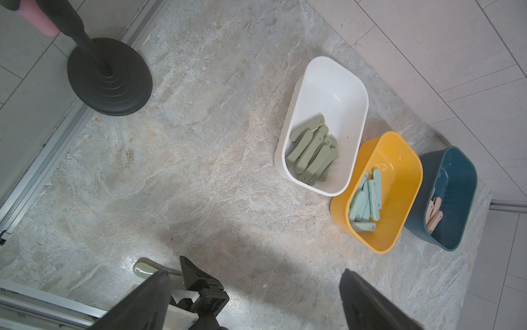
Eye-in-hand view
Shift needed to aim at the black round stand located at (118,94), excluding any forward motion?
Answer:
219 mm to the left, 59 mm up
